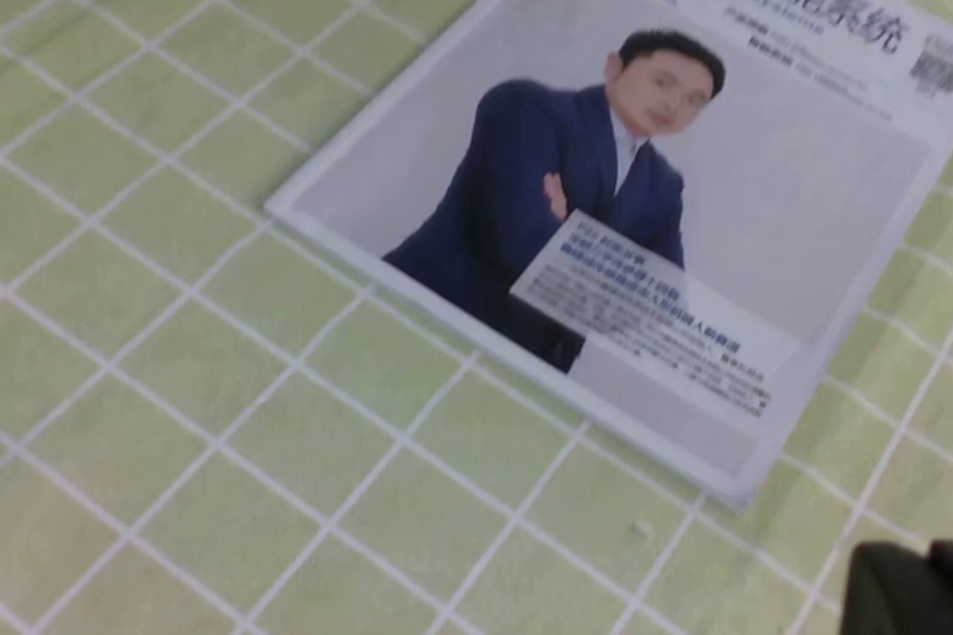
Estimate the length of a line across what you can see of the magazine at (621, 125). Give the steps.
Actual span ≈ 21.4 cm
Endpoints: (455, 22), (874, 282)
Apparent span = sqrt((874 - 455)^2 + (282 - 22)^2) = 493 px
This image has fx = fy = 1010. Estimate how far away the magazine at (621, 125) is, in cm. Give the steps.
Depth = focal length * actual span / apparent span = 1010 * 21.4 / 493 = 43.8 cm
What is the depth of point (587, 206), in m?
0.415
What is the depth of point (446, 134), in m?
0.424
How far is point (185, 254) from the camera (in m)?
0.379
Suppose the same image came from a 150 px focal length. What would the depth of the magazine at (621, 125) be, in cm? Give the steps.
Depth = focal length * actual span / apparent span = 150 * 21.4 / 493 = 6.5 cm
